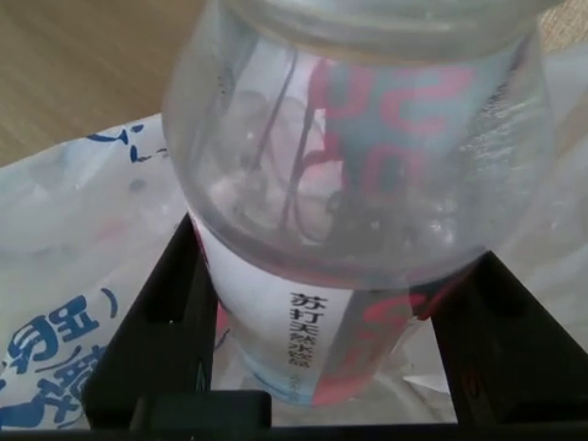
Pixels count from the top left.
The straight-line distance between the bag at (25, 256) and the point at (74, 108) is 8.1 in.
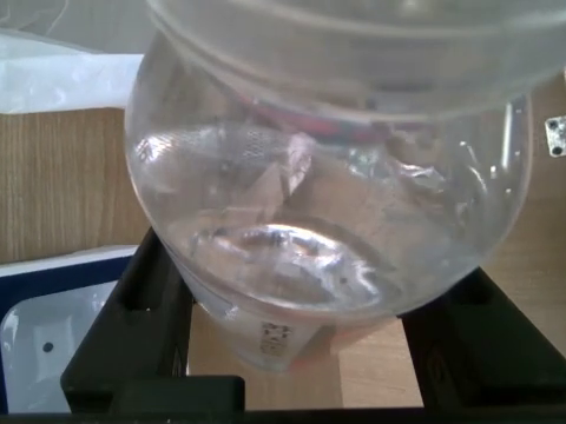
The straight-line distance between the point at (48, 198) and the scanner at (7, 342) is 4.0 in.
